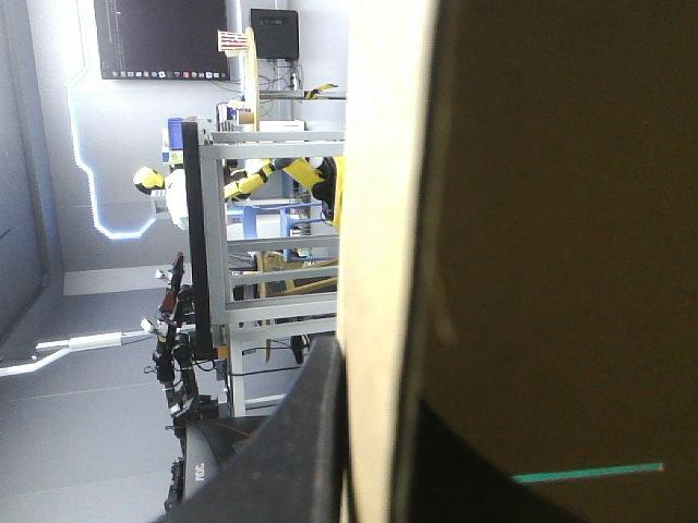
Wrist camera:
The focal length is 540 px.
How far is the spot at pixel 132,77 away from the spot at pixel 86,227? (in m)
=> 1.78
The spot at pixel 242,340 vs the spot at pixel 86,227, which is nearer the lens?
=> spot at pixel 242,340
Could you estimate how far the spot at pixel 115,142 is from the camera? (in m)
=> 6.05
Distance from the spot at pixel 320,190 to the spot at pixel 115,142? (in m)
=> 3.28
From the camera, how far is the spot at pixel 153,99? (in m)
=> 6.02
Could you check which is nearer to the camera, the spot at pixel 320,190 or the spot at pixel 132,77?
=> spot at pixel 320,190
